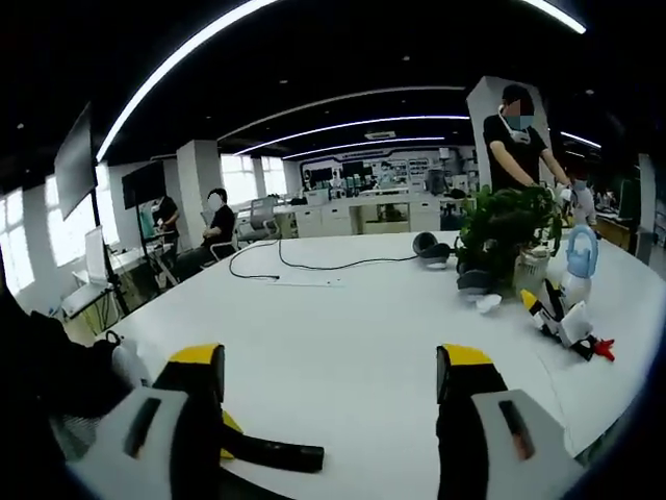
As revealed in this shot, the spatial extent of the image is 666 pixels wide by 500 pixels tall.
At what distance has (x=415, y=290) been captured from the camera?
0.590 meters

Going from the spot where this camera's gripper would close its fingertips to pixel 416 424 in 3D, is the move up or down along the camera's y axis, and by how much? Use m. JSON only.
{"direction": "down", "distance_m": 0.190}

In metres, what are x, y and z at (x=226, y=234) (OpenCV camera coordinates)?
(-1.177, -0.177, 2.262)

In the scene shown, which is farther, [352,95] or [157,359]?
[352,95]

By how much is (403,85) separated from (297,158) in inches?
139.74

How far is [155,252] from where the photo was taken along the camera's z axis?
1.771 meters

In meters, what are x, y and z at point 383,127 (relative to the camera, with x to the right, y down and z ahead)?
(1.188, -2.817, 4.373)

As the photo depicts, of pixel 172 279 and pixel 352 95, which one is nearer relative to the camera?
pixel 172 279

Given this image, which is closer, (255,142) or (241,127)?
(241,127)

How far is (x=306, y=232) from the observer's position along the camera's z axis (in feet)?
9.460

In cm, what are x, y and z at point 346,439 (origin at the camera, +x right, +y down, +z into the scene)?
(2.0, 25.9, 21.9)

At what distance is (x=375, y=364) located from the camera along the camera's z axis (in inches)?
14.10

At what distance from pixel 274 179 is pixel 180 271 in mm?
3877

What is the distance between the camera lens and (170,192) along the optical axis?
3.476m

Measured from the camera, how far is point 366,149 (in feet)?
16.264

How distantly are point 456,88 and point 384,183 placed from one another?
271.1 cm

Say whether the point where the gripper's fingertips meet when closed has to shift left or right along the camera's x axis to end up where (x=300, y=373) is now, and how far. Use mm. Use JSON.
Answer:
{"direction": "left", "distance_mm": 69}

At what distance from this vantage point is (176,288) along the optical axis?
78.3cm

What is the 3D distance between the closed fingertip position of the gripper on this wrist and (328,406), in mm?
242

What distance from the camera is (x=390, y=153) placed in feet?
15.784

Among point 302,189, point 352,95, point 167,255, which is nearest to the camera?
point 167,255

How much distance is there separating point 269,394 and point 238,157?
551.4cm

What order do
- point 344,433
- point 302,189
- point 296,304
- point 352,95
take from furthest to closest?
1. point 302,189
2. point 352,95
3. point 296,304
4. point 344,433

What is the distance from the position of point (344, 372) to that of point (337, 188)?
480.9cm

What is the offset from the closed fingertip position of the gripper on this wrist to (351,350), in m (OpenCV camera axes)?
(0.027, 0.142, 0.274)

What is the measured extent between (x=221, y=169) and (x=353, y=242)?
12.785ft

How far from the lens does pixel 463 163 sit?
13.983 feet
